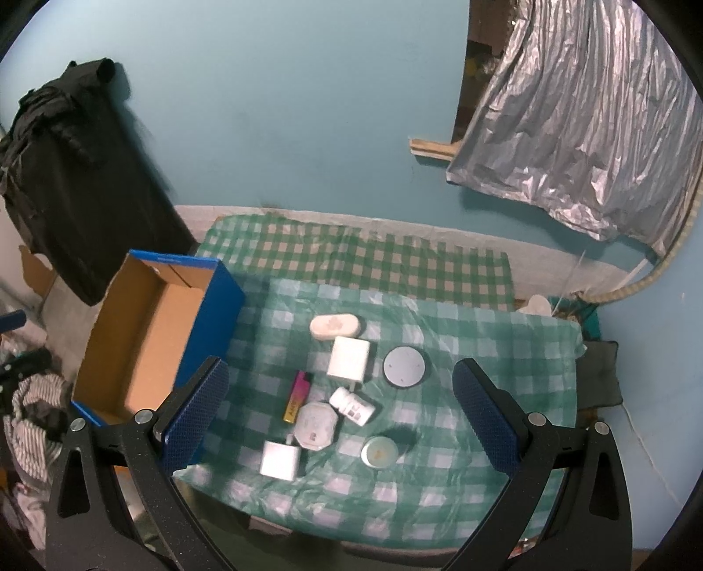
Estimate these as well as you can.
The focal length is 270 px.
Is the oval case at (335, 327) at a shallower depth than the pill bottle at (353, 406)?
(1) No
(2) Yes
(1)
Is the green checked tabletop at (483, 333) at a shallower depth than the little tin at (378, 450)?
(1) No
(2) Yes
(1)
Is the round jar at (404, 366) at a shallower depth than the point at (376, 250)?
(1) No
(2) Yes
(2)
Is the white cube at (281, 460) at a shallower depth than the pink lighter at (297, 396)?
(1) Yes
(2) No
(1)
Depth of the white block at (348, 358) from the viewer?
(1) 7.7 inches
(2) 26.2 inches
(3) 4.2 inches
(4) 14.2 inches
(4)
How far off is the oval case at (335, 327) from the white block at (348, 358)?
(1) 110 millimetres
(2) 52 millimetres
(2)
